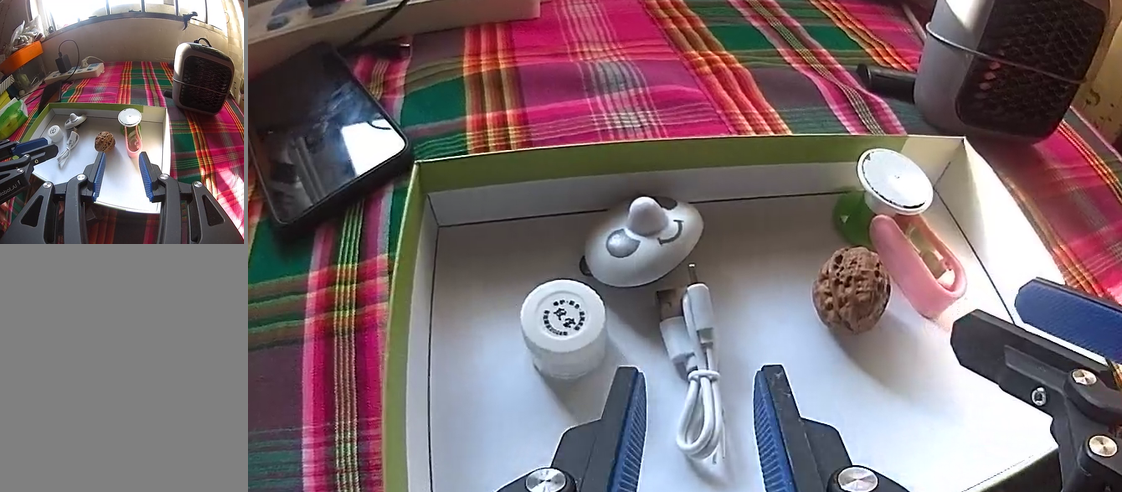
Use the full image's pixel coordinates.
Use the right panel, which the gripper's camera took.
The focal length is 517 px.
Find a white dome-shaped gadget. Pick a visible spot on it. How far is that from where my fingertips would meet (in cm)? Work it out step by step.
Where the fingertips would meet: at (697, 385), depth ~ 13.1 cm
White dome-shaped gadget: at (645, 240), depth ~ 17.2 cm
Forward = object depth - fingertip depth = 17.2 - 13.1 = 4.1 cm
Right of the fingertips ~ -1.7 cm
Down from the fingertips ~ -3.8 cm
Distance = sqrt(forward**2 + right**2 + down**2) = sqrt(4.1**2 + (-1.7)**2 + (-3.8)**2) = 5.8 cm
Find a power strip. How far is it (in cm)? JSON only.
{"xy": [381, 7], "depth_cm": 25.9}
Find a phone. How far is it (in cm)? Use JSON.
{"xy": [319, 137], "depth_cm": 20.0}
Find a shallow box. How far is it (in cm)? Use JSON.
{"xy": [407, 319], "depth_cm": 13.9}
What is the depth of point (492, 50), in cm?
27.2
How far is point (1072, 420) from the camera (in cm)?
9.2
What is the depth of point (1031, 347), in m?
0.120
